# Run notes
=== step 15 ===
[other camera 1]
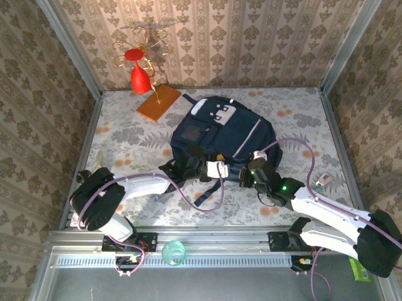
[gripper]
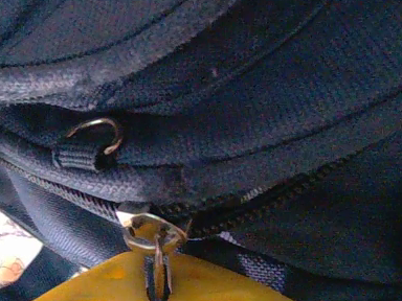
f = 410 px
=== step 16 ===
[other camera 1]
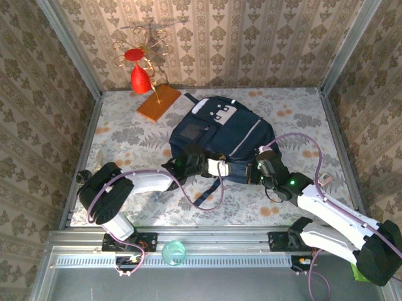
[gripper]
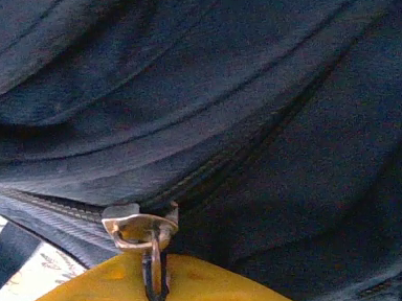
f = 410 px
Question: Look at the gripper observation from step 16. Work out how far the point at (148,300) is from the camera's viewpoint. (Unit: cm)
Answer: approximately 7.2 cm

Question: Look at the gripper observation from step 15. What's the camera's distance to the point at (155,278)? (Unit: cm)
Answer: approximately 7.9 cm

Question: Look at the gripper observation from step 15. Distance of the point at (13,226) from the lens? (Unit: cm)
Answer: approximately 21.8 cm

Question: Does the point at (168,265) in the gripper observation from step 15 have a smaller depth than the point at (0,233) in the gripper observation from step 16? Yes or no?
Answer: yes

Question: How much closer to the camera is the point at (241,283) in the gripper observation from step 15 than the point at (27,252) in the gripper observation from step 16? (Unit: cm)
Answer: 14.2 cm

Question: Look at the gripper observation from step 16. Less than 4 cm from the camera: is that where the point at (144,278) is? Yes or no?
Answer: no

